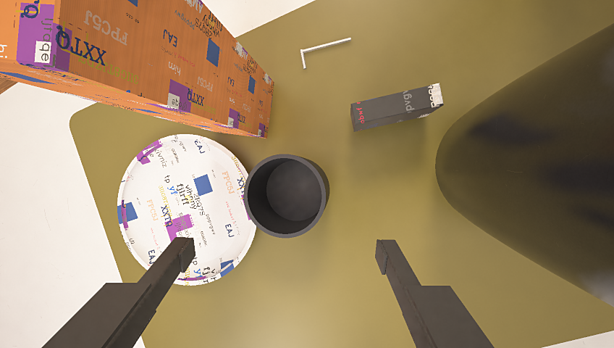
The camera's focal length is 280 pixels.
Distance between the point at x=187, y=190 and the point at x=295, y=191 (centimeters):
10.8 cm
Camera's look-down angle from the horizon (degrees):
81°
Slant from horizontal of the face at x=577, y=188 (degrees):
90°
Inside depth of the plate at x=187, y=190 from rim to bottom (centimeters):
0.8 cm
